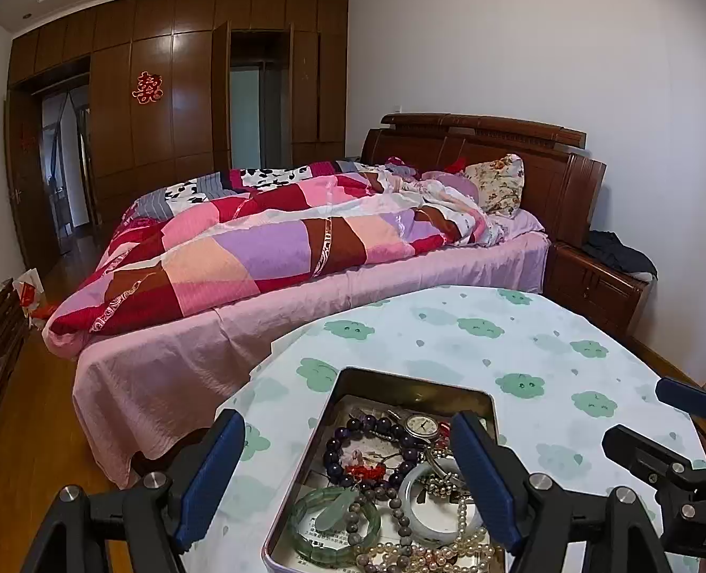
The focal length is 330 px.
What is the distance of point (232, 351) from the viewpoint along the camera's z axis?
732 mm

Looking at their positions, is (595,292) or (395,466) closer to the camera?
(395,466)

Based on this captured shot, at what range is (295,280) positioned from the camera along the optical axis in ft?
2.82

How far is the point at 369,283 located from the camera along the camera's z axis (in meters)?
0.94

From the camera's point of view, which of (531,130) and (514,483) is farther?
(531,130)

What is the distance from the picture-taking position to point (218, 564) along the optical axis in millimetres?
148

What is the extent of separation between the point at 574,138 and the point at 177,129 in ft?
9.92

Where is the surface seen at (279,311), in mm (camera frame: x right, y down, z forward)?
(-181, 59, 792)

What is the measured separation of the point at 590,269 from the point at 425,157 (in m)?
1.38

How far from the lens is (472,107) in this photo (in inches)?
76.65

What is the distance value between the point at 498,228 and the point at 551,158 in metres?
0.63

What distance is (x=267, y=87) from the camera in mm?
3175

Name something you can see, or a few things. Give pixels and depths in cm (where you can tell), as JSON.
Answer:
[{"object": "small watch", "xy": [422, 426], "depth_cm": 27.1}, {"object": "cloud-print cloth", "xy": [528, 349], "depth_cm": 39.5}, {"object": "white jade bangle", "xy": [414, 497]}, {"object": "pearl strand", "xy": [428, 556]}, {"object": "patchwork quilt", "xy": [263, 248], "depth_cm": 83.2}, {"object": "green jade bangle", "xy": [316, 532]}]

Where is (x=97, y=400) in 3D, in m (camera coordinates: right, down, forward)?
(-0.603, 0.246, 0.561)

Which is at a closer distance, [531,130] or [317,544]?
[317,544]

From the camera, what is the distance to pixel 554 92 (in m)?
1.39

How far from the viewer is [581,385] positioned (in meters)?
0.33

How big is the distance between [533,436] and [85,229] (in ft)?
16.11
